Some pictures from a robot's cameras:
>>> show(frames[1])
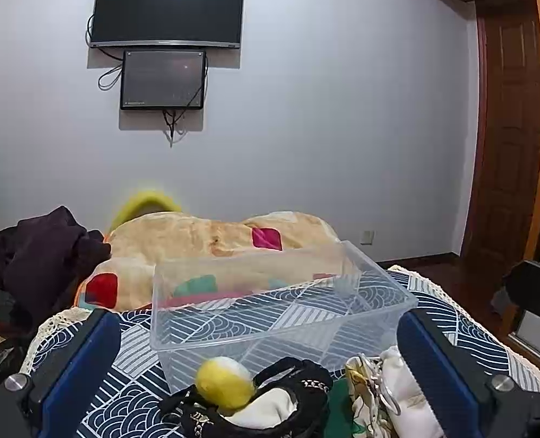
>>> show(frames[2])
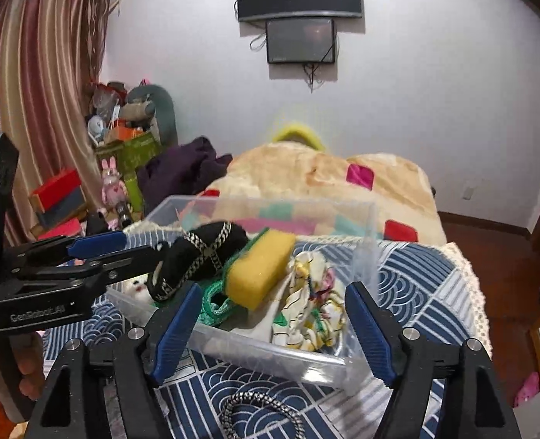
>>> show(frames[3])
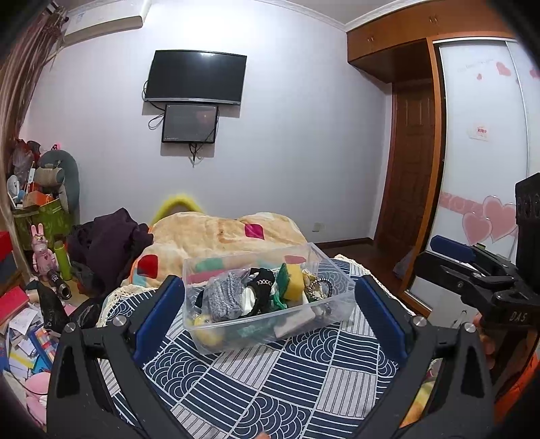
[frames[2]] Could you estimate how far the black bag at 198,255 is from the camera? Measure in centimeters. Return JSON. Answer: {"answer_cm": 18.6}
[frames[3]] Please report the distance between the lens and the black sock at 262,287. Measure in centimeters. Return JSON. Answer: {"answer_cm": 27.9}
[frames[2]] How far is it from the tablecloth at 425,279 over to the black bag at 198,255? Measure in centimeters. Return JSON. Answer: {"answer_cm": 22.0}
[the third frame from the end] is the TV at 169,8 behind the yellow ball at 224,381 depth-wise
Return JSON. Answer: {"answer": true}
